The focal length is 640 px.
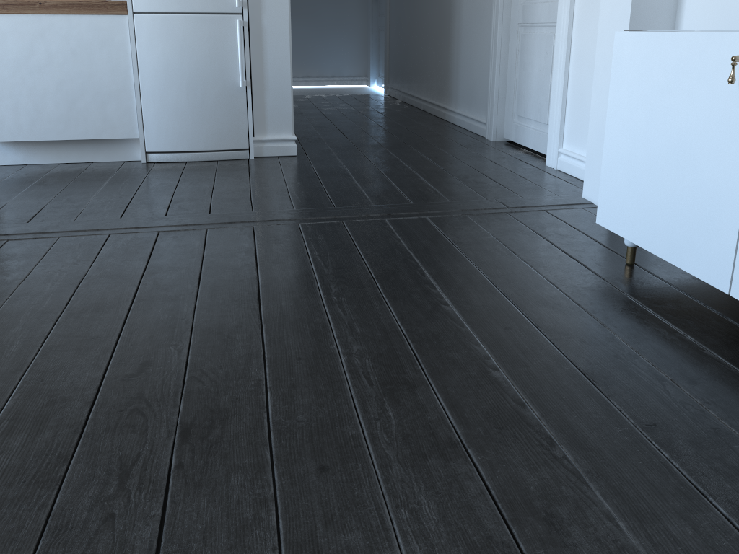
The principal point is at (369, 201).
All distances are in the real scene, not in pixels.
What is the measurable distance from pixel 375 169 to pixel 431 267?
1464 millimetres

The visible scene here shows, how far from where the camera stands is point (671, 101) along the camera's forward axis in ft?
5.57

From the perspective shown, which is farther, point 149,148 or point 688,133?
point 149,148

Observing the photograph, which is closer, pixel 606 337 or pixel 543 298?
pixel 606 337

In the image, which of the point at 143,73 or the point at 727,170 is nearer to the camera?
the point at 727,170

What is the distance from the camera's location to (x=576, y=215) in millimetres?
2605

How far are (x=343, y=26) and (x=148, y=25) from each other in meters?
5.23

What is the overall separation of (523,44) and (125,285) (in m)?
2.94

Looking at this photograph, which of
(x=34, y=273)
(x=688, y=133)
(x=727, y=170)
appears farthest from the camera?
(x=34, y=273)

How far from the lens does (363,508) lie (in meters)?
1.01

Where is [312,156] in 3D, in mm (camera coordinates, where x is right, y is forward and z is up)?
(-343, 3803, 270)

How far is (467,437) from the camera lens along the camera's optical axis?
1.18 meters

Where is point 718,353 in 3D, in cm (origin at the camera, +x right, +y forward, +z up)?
(82, 149, -36)

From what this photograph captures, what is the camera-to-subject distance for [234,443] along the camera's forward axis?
3.82ft

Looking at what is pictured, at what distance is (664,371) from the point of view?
4.65 ft

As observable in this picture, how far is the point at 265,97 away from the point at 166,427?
2.71 m

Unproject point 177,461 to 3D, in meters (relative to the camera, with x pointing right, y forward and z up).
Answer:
(-0.34, 1.12, -0.46)

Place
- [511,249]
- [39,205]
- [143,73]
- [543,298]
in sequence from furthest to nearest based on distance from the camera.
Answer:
[143,73], [39,205], [511,249], [543,298]

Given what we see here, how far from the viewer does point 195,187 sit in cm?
303

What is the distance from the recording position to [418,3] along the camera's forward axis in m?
6.02

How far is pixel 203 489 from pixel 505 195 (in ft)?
7.01

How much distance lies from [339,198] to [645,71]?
4.73ft

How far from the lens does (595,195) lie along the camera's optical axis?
276 cm
